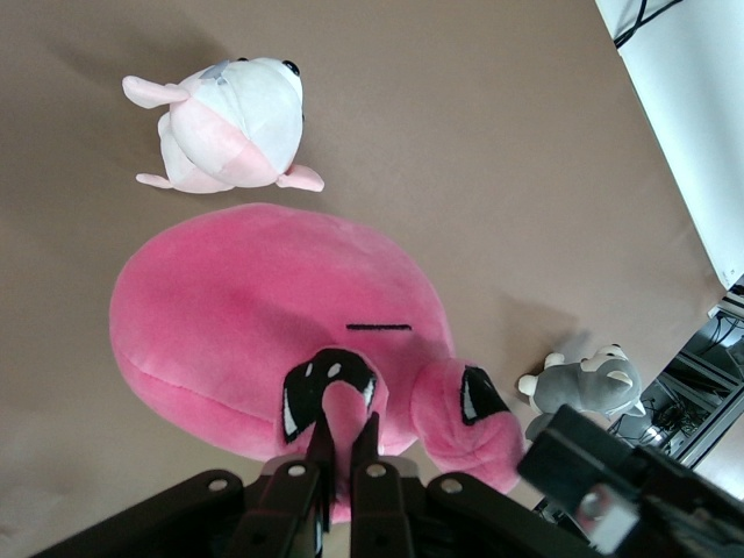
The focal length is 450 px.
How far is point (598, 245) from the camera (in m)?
0.807
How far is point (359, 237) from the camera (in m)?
0.220
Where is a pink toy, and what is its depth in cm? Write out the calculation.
Pixel: (259, 316)
Opposite edges: (143, 247), (515, 472)
Apparent size = √((515 − 143)² + (472 − 247)²) = 435 px
Real size ≈ 18.7 cm
Distance = focal length × real size ÷ apparent size = 450 × 18.7 ÷ 435 = 19.3 cm
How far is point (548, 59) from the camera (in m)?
0.605
